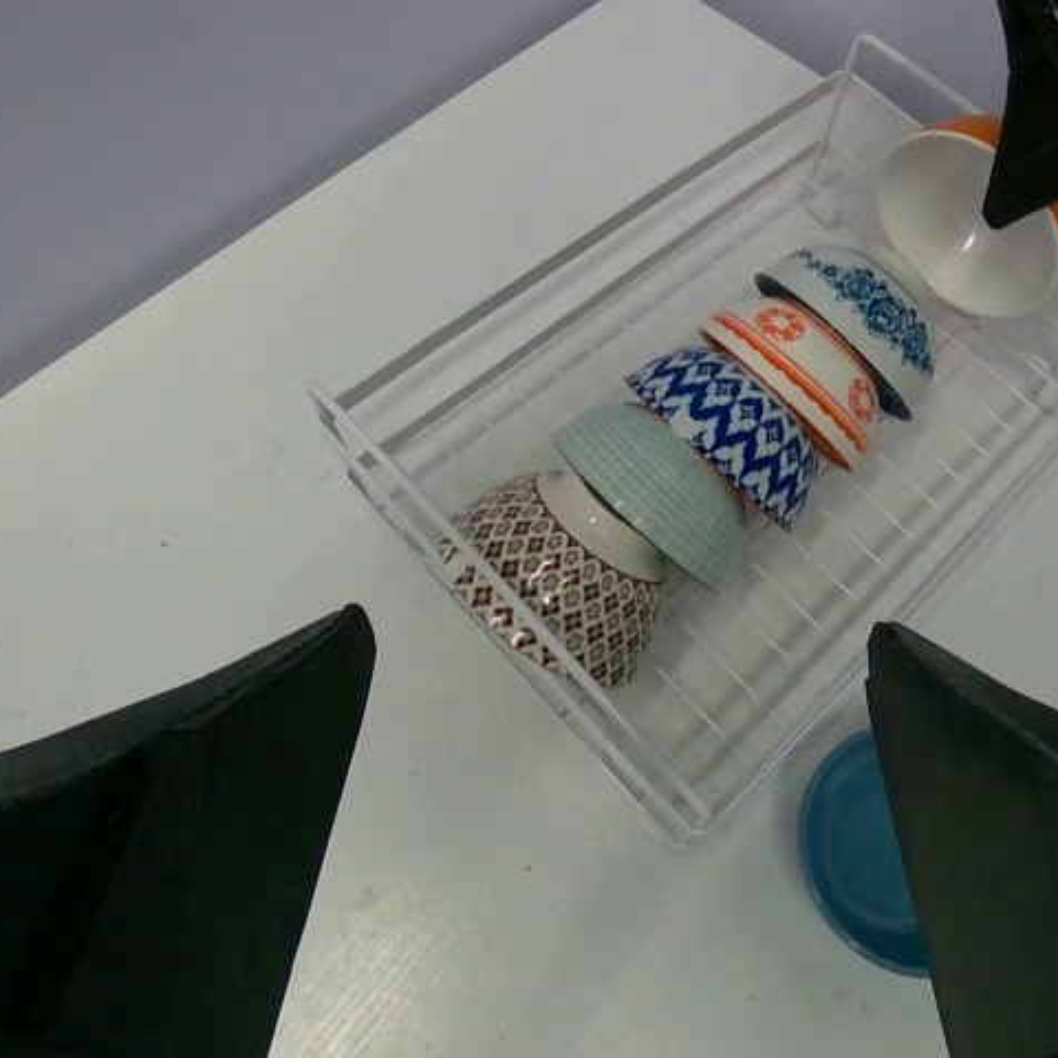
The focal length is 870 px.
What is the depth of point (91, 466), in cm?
49.6
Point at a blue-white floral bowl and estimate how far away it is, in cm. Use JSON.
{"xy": [858, 298], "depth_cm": 43.1}
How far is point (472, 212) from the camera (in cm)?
60.5
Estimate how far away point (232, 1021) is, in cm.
10.2
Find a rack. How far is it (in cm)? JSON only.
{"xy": [750, 660], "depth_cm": 48.9}
